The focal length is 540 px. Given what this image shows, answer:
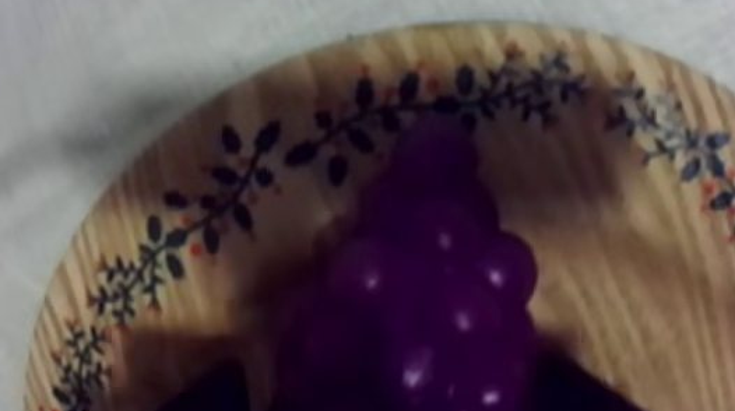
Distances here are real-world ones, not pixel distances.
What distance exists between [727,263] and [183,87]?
172 millimetres

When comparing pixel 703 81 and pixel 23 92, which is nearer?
pixel 703 81

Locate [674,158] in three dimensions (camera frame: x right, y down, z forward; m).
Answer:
(0.085, -0.013, 0.133)

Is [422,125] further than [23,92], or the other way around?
[23,92]

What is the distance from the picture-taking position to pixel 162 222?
5.84 inches

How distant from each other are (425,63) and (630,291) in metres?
0.086

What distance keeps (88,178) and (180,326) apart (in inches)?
2.33

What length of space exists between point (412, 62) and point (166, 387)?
0.120 meters

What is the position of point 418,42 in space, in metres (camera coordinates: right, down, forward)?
(0.013, -0.043, 0.139)

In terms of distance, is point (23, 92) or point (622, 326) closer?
point (622, 326)

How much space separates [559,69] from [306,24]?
7.3cm

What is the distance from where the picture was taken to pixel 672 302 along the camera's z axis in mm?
138

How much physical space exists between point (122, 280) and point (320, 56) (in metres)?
0.088

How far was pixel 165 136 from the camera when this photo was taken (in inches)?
5.74

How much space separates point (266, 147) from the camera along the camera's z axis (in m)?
0.144

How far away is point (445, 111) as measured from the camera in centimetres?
13.9

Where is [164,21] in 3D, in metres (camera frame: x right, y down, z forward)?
(-0.064, -0.058, 0.155)

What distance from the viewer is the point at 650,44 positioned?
14.0 cm

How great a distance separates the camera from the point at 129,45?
0.157m

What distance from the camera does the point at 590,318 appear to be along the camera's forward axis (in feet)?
0.465

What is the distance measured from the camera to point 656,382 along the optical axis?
14.0 cm
